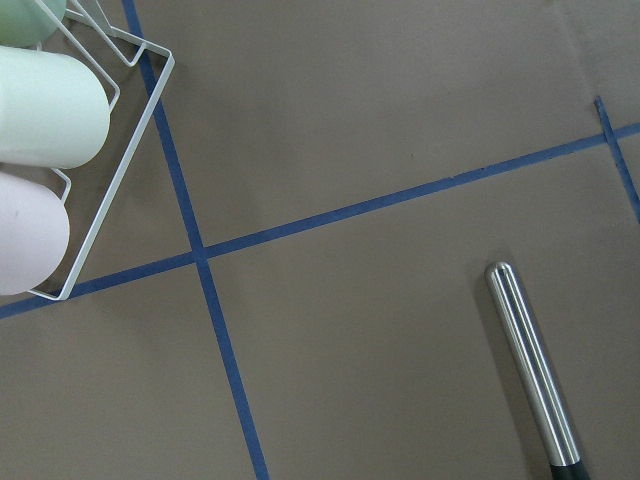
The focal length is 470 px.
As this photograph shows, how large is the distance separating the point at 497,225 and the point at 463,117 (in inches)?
4.14

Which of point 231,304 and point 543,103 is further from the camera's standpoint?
point 543,103

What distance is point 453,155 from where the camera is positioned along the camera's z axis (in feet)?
1.403

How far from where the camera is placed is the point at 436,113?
43.1 centimetres

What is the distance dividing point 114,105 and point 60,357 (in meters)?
0.214

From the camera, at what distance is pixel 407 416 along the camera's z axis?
39.5 centimetres

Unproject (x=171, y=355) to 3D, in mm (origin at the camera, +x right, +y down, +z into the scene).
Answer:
(-122, 92, 381)

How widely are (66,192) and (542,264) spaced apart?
41.8cm

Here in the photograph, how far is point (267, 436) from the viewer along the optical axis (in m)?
0.381

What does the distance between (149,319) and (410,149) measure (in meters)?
0.271

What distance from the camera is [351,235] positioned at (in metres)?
0.409

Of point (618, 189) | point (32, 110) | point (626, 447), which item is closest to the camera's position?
point (32, 110)

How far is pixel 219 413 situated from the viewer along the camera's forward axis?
0.379 metres

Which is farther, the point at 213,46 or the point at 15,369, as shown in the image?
the point at 213,46

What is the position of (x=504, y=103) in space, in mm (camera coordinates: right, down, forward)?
(174, -132, 439)

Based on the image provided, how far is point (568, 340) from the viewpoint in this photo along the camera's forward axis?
1.370 feet

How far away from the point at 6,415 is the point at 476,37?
523 millimetres

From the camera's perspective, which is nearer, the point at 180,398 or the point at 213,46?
the point at 180,398

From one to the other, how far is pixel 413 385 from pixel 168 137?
0.300 m

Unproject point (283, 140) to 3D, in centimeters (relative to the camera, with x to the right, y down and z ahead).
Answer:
(-3.3, -9.1, 41.3)

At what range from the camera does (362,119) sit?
1.387 feet

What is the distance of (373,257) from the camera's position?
409 mm

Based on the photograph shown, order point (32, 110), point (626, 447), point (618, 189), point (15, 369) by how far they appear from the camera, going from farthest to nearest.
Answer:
point (618, 189), point (626, 447), point (15, 369), point (32, 110)
